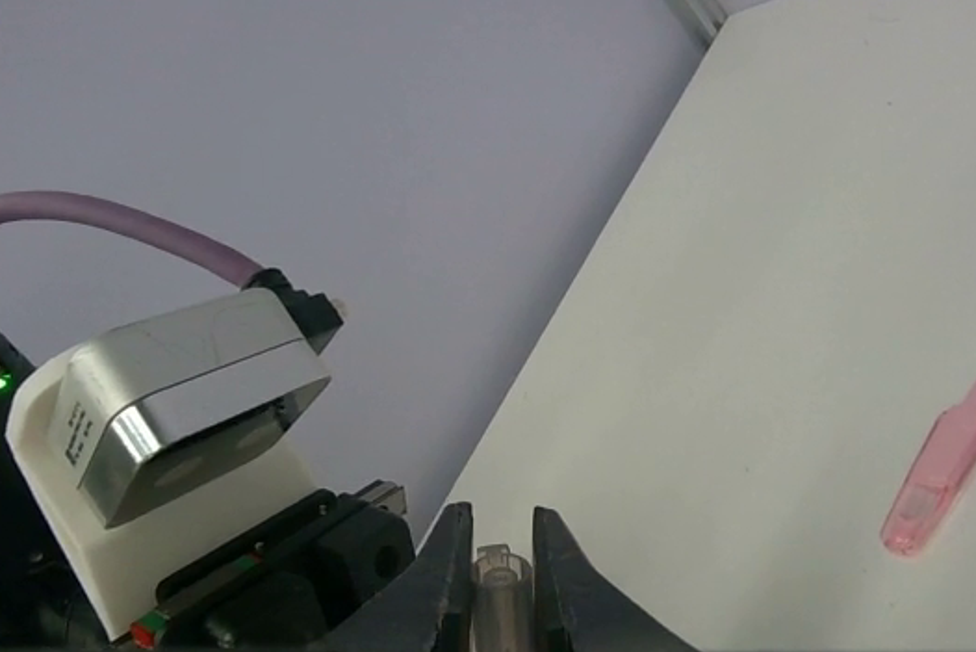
### How far away from the viewer does the pink pen @ [962, 430] sit? [inches] Tell me briefly.
In camera coordinates, the pink pen @ [962, 430] has a depth of 14.9 in.

